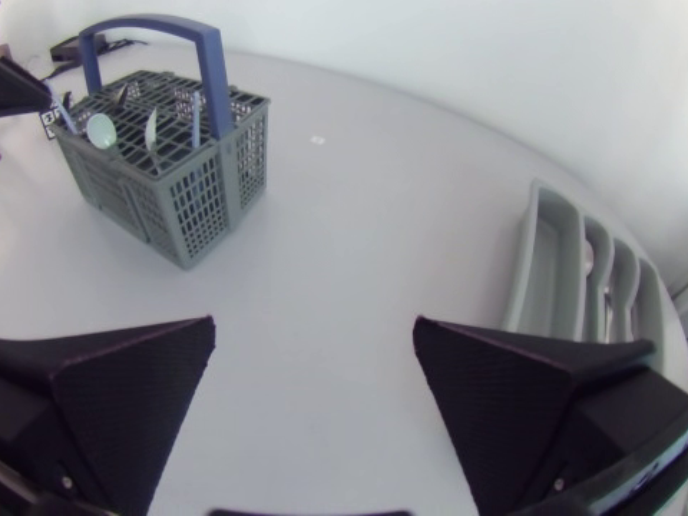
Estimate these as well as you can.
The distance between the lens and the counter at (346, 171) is 41.5 centimetres.
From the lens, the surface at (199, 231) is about 27.7 centimetres away.
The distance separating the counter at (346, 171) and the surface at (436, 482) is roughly 36.6 centimetres.
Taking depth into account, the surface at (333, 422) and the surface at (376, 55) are 64.3 centimetres apart.
